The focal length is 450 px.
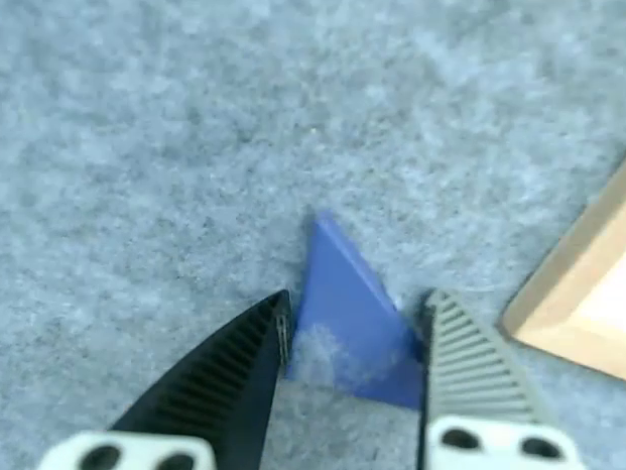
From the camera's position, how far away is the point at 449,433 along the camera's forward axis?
77mm

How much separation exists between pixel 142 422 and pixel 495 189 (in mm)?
97

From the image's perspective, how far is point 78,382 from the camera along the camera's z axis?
0.526ft

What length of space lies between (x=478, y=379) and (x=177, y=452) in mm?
57

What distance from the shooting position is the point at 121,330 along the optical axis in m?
0.15

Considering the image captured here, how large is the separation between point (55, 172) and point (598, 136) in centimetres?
14.0

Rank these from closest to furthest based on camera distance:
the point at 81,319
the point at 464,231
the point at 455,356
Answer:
the point at 455,356
the point at 464,231
the point at 81,319

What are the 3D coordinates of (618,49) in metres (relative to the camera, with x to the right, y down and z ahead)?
(0.069, -0.042, 0.102)

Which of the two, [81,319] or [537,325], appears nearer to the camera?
[537,325]

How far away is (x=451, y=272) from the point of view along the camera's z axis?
129mm

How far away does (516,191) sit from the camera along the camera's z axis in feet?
0.39

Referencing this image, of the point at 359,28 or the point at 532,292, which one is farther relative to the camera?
the point at 532,292

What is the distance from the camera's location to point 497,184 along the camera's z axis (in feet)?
0.38

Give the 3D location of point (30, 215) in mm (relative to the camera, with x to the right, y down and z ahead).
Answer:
(-81, -6, 132)

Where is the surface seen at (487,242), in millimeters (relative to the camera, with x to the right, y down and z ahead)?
(48, 2, 124)

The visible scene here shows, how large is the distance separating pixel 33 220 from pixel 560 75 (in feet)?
0.47

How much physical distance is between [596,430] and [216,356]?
12.1cm

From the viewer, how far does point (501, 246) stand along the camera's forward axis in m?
0.12

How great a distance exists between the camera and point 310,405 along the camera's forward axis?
0.15 metres

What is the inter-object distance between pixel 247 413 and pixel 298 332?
4.0 cm

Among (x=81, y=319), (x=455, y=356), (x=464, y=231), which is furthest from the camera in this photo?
(x=81, y=319)

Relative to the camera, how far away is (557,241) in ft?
0.40

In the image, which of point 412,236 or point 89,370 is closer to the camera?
point 412,236
